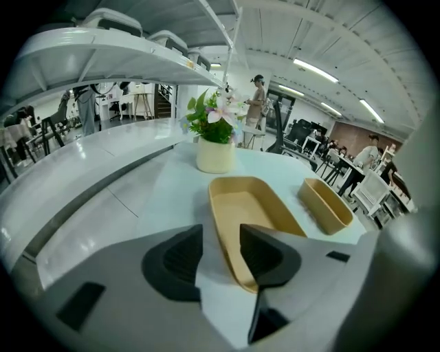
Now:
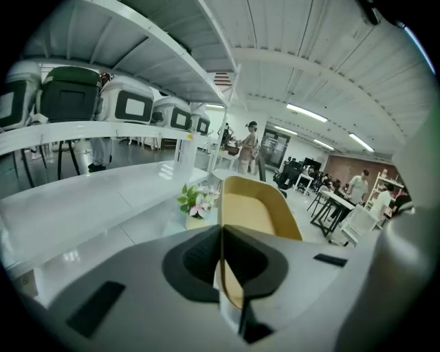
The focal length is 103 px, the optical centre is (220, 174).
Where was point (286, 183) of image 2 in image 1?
[294, 143]
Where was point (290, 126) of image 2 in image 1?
[296, 86]
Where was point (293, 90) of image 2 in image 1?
[301, 45]
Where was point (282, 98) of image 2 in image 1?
[288, 54]
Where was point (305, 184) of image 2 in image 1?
[311, 148]
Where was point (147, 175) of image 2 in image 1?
[139, 129]
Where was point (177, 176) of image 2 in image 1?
[176, 127]
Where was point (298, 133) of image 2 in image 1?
[305, 94]
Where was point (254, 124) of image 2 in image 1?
[261, 77]
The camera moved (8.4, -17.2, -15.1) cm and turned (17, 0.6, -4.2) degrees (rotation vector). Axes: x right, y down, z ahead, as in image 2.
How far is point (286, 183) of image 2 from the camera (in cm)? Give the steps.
In image 1: (294, 143)
Lens distortion: too large to triangulate
Estimated depth: about 259.1 cm
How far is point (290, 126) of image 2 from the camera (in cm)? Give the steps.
In image 1: (296, 86)
Lens distortion: too large to triangulate
Estimated depth: about 418.0 cm
